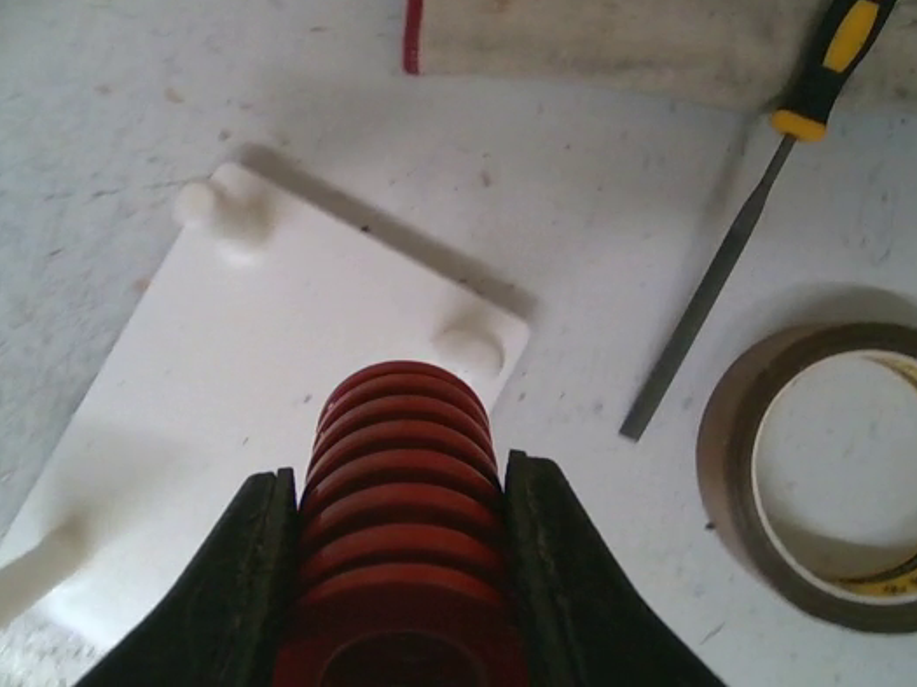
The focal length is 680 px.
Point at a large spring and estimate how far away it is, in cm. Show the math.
Pixel: (397, 504)
Edges: (299, 523), (502, 523)
Span in pixels = 502 - 299 = 203 px
True span ≈ 2.6 cm
Depth = focal length * true span / span in pixels = 680 * 2.6 / 203 = 8.7 cm
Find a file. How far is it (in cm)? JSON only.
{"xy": [718, 273], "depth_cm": 22.9}
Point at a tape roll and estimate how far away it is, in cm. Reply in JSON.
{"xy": [842, 478], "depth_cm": 23.5}
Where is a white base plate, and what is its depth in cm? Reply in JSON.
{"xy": [248, 355], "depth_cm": 23.1}
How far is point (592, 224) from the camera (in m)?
0.24
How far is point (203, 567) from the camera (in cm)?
6.4
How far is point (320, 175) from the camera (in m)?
0.24
